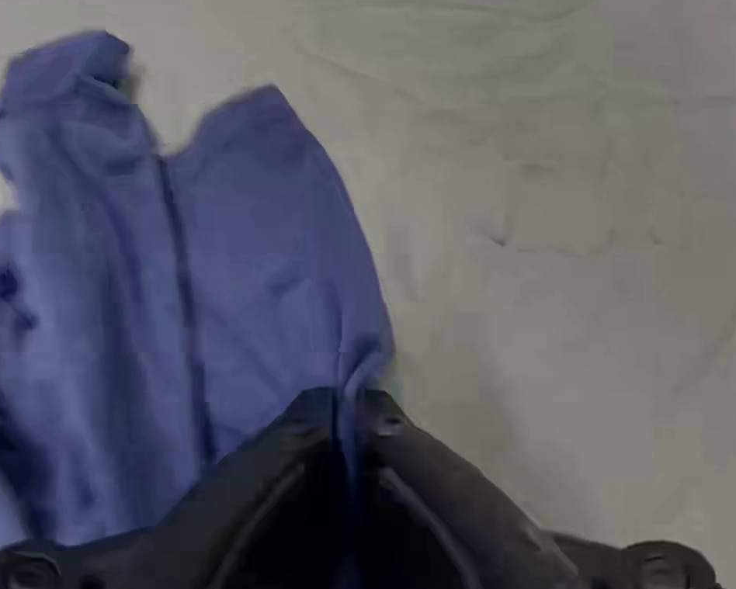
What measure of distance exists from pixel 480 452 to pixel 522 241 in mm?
71

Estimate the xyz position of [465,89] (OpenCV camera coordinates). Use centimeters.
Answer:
(4.2, -8.6, 17.0)

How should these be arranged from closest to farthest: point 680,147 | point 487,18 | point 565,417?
point 565,417 < point 680,147 < point 487,18

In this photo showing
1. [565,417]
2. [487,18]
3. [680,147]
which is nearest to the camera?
[565,417]

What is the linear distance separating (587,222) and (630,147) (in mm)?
47

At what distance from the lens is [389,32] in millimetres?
183

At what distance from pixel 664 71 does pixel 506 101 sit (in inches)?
3.99

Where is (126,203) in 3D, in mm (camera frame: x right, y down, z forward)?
(-98, -33, 158)

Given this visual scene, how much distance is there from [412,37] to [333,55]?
40 mm

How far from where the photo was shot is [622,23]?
0.614 ft

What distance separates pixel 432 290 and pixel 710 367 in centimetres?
10.6

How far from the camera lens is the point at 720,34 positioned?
0.19 meters

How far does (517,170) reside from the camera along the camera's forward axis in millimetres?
155

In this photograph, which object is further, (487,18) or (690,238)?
(487,18)

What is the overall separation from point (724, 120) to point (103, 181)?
291 mm

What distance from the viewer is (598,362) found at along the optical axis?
5.16 inches

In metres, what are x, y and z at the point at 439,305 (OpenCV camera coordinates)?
(0.023, 0.004, 0.139)

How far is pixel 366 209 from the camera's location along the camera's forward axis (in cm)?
14.3

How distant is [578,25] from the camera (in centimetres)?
18.6

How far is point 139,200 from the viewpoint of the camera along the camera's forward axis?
0.16 m

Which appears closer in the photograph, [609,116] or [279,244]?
[279,244]

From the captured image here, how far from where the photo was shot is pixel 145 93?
0.546 ft

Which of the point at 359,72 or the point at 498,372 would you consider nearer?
the point at 498,372
